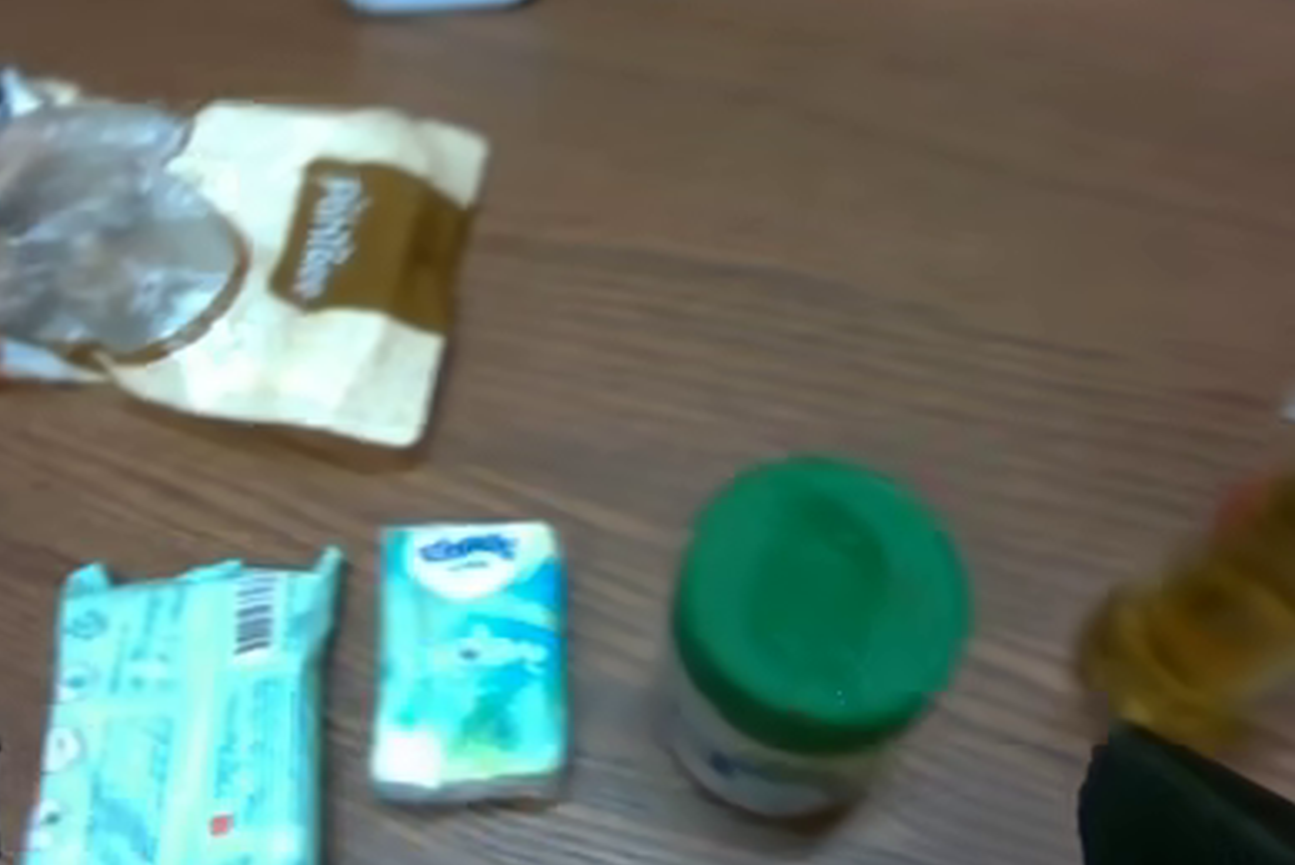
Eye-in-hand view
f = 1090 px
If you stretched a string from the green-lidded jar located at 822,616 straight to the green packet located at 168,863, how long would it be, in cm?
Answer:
Just about 17.2 centimetres.
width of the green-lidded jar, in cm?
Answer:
Probably around 6.0 centimetres.
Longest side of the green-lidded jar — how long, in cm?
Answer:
Somewhere around 9.1 centimetres.
